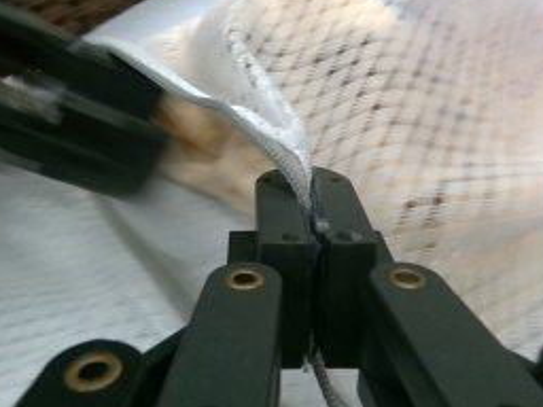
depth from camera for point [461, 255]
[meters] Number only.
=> 0.167
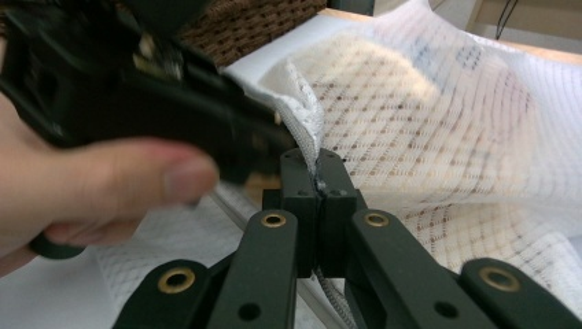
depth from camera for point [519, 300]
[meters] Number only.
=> 0.061
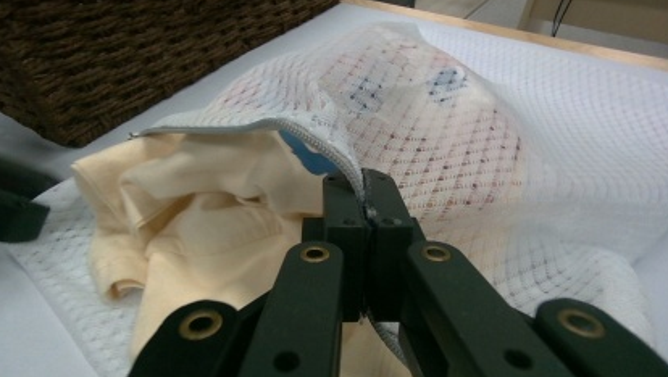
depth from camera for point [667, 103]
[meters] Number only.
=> 0.261
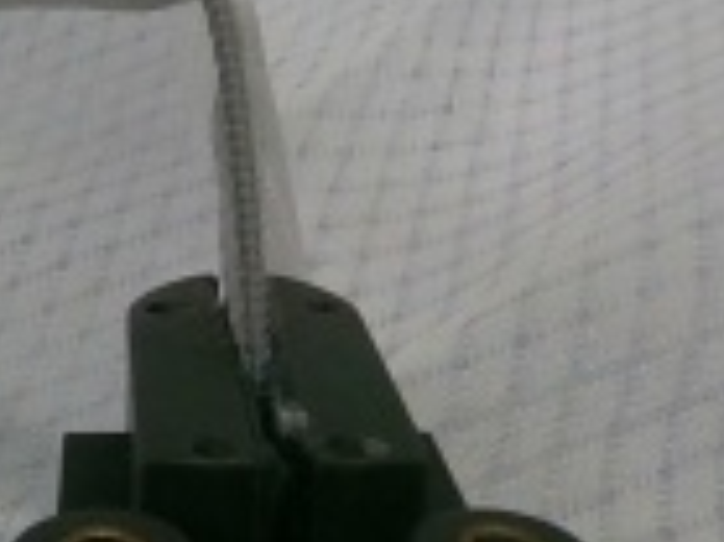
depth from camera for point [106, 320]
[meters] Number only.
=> 0.152
